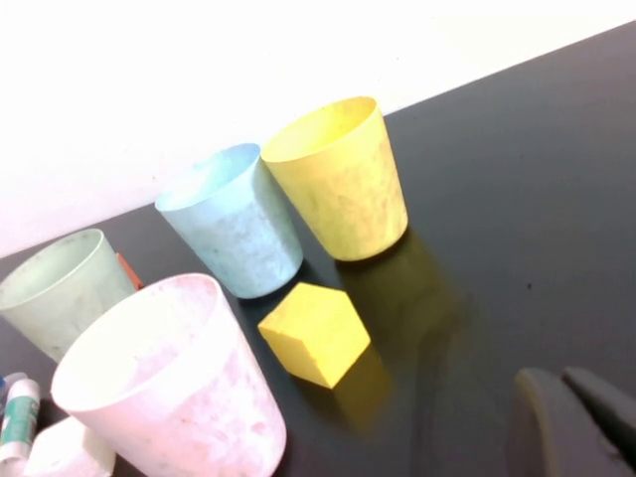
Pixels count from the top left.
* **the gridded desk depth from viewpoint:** not in this picture
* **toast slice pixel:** no toast slice visible
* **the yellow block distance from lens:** 0.291 m
